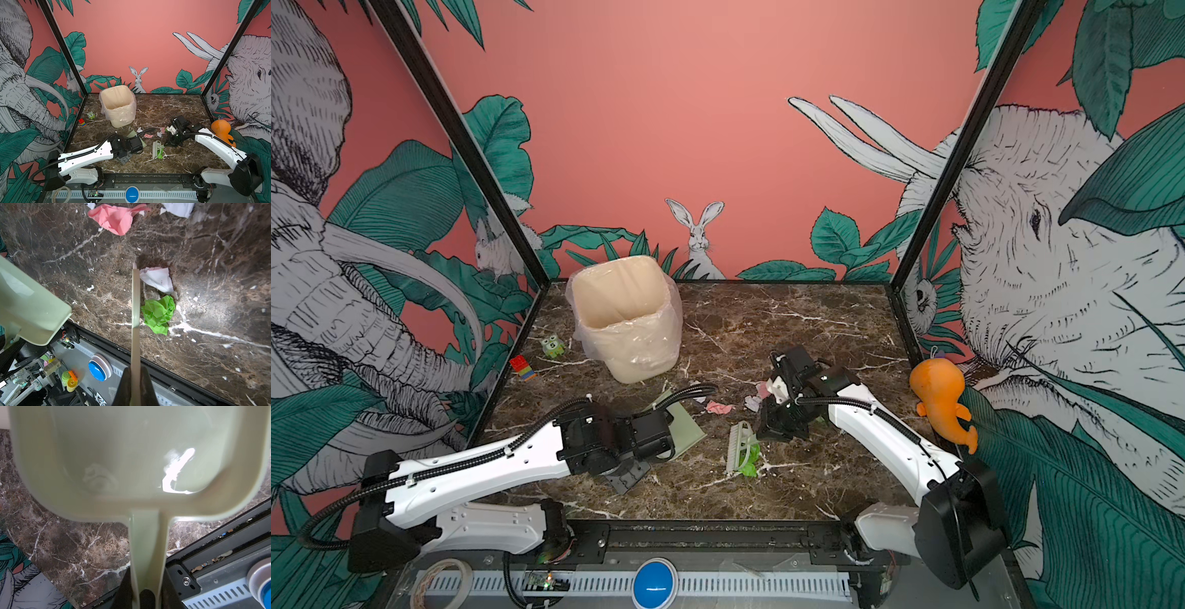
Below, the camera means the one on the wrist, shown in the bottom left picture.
distance camera to pixel <7, 521>: 37.4 cm
pixel <145, 595> camera distance: 7.5 cm
depth of pixel <110, 552>: 29.2 cm
camera depth of pixel <31, 559>: 39.9 cm
distance between pixel <110, 552> and pixel <145, 595>: 22.9 cm
pixel <65, 591> camera depth: 40.0 cm
farther one between pixel <259, 566> and pixel <98, 581>: Pixel <98, 581>
dist pixel <98, 581> to pixel <31, 559>: 21.0 cm
